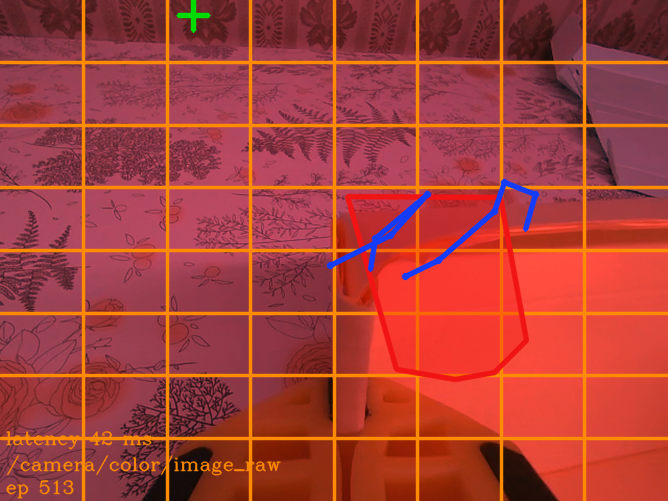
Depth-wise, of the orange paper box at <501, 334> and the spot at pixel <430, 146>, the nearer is the orange paper box at <501, 334>.
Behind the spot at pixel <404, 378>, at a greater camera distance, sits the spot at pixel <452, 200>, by 0.187 m.
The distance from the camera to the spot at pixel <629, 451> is 0.151 m.
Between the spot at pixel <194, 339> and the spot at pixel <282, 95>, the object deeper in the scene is the spot at pixel <282, 95>.
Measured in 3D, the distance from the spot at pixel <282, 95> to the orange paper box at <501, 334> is 0.329 m.
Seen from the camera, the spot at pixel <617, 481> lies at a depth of 0.146 m.
